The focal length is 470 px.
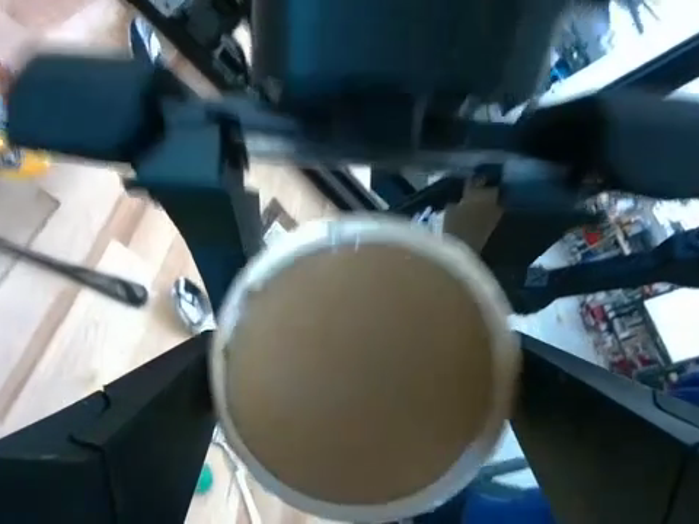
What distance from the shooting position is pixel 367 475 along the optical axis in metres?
0.088

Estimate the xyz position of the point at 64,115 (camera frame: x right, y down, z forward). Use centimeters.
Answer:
(-6.7, -3.4, 10.6)

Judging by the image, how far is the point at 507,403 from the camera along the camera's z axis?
0.089 metres

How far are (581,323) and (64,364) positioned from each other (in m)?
5.898

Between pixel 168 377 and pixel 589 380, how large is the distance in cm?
7.0

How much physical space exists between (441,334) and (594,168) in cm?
6.3

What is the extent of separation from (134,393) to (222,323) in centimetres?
2.1

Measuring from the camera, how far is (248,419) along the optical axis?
8.6cm

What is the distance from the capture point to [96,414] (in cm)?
6.3

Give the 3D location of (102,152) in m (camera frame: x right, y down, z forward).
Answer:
(-0.058, -0.026, 0.107)

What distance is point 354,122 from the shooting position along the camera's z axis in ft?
0.403

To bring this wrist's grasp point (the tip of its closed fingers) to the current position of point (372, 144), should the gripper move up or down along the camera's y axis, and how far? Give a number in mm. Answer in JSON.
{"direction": "up", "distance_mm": 51}

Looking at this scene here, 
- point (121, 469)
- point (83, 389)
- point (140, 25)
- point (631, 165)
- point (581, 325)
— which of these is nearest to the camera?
point (121, 469)

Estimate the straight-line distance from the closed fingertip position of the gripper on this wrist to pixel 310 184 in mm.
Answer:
563

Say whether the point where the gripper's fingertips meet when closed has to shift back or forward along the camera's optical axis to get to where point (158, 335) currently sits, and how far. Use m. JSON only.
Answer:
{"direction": "forward", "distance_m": 0.246}

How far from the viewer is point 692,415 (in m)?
0.070

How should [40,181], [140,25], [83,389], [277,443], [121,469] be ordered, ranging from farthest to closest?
[140,25] → [40,181] → [83,389] → [277,443] → [121,469]

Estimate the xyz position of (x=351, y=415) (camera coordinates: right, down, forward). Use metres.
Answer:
(0.000, 0.028, 0.087)

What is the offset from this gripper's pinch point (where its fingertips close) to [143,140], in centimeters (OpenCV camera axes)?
(-5.4, -5.0, 0.3)

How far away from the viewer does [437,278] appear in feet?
0.281

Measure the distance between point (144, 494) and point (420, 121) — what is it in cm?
10.5

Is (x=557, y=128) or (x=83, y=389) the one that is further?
(x=83, y=389)

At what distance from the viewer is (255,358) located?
0.085 meters

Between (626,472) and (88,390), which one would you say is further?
(88,390)

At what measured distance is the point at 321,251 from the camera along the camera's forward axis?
0.085 meters

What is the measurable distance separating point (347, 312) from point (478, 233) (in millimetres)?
63

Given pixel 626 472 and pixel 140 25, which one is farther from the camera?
pixel 140 25
